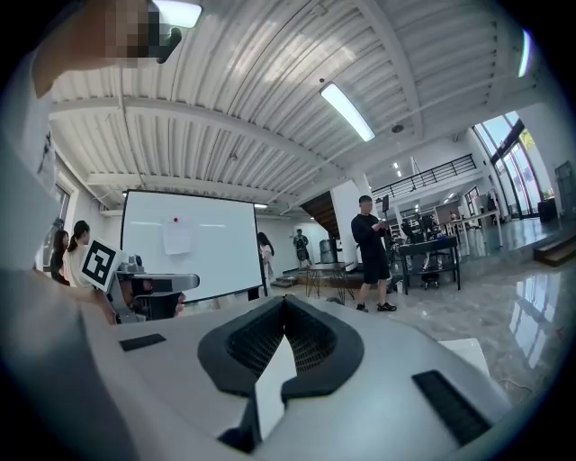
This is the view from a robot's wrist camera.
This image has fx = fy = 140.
**Question:** Please report the distance between the lens and the surface at column 223, row 249. Measure in m.
**Answer:** 1.16

**Question:** How much distance separates the camera from the surface at column 210, row 241 (m)?
**Answer:** 1.10

**Question:** Range to the surface at column 332, row 241 (m)?
**Answer:** 4.59

**Question:** how much behind the surface at column 391, row 278 is the surface at column 286, row 226
Measure in m.
**Answer:** 3.36

**Question:** From this vantage point, how far off is the surface at column 247, row 132 (m)?
**Answer:** 1.60

**Question:** How far away from the viewer does the surface at column 292, row 220 sit (m)?
**Answer:** 5.71

